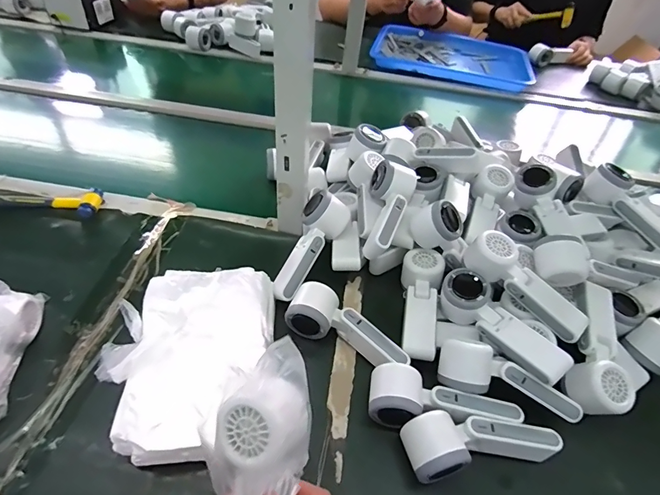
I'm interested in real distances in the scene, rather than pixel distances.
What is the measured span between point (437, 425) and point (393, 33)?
1262 millimetres

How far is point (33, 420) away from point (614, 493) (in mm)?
632

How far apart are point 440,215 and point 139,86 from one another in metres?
1.33

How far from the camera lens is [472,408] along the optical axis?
0.44 metres

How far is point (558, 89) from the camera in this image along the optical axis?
135.6 centimetres

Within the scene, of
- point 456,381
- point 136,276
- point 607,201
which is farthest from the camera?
point 607,201

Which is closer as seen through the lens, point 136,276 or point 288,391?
point 288,391

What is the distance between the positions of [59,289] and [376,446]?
47.4cm

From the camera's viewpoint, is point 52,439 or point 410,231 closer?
point 52,439

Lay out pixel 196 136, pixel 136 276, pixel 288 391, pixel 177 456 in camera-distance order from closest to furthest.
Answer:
1. pixel 288 391
2. pixel 177 456
3. pixel 136 276
4. pixel 196 136

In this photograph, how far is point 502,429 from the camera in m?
0.43

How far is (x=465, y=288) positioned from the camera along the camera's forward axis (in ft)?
1.65

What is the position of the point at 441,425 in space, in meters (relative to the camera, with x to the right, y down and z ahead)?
(0.114, 0.182, 0.410)

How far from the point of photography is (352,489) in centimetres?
41.2

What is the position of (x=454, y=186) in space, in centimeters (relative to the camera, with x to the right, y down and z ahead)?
(20.1, -9.9, 64.6)

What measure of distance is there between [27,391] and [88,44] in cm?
115.9

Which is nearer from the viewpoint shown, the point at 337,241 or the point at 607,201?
the point at 337,241

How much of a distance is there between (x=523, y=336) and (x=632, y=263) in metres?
0.25

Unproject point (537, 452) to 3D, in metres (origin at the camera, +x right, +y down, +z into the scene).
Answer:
(0.225, 0.222, 0.435)

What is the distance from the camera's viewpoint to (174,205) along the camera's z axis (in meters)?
0.68

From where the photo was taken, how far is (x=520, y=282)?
20.24 inches

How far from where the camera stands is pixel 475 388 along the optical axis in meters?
0.46

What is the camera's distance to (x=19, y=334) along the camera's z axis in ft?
1.52
